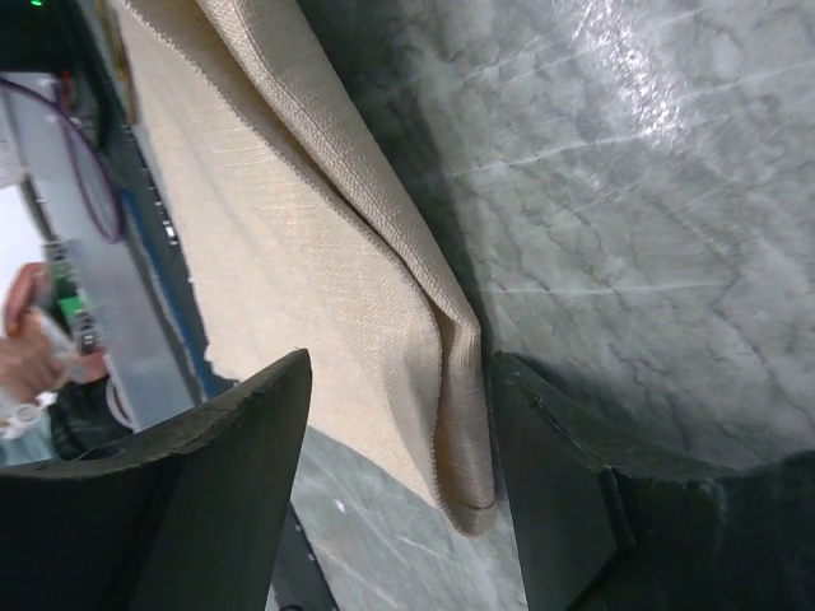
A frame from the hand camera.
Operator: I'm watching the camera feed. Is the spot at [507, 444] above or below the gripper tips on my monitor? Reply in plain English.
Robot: The spot at [507, 444] appears below the gripper tips in the image.
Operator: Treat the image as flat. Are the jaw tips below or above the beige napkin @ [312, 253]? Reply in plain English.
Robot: In the image, the jaw tips are below the beige napkin @ [312, 253].
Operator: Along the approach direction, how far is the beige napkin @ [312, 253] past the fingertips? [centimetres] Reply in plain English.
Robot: Looking down the gripper's axis, the fingertips are behind the beige napkin @ [312, 253] by 5.8 cm.
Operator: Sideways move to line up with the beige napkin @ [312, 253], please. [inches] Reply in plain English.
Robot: The lateral shift required before the jaws line up with the beige napkin @ [312, 253] is 1.4 in left.
